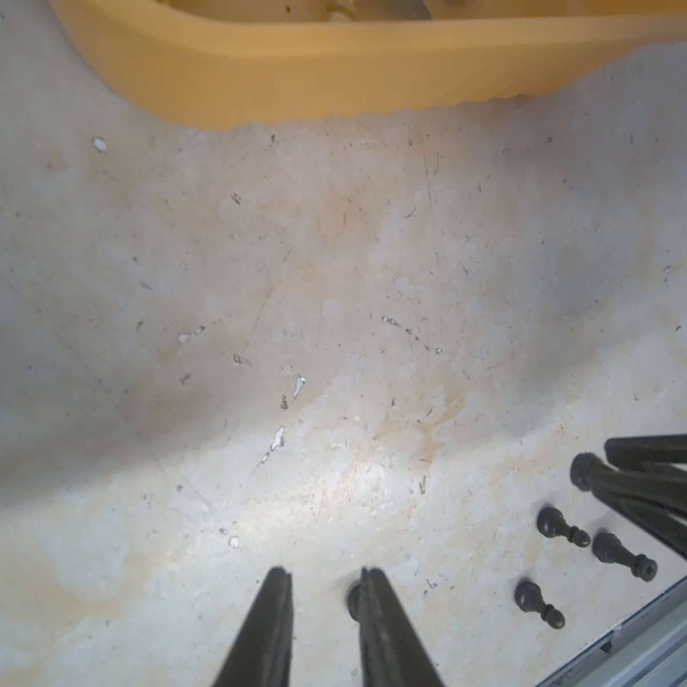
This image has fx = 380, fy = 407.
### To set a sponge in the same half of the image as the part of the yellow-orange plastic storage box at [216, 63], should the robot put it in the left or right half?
left

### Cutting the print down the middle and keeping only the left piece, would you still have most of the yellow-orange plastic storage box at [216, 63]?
yes

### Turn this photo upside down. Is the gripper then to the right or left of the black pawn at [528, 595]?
right

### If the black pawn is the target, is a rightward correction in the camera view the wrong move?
no

